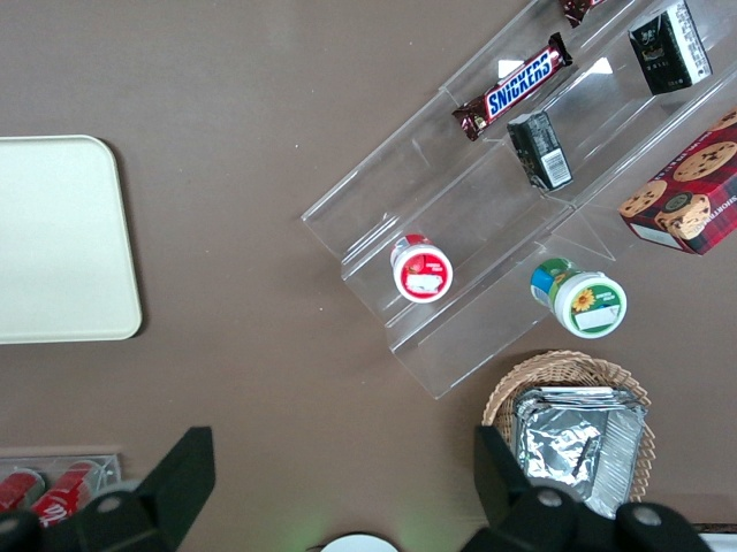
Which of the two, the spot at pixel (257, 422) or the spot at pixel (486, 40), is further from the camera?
spot at pixel (257, 422)
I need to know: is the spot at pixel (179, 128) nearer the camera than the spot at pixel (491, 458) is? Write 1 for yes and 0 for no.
0
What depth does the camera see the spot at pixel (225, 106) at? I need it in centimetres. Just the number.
53.3
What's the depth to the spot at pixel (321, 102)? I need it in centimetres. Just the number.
53.7
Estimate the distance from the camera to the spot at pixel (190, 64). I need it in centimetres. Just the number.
52.0
